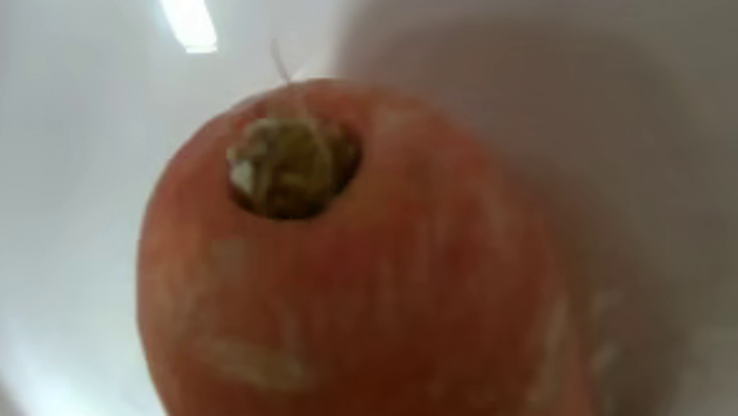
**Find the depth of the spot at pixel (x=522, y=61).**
about 65 millimeters

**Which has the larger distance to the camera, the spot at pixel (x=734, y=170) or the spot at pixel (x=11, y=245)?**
the spot at pixel (x=11, y=245)

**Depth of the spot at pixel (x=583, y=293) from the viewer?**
about 77 millimeters

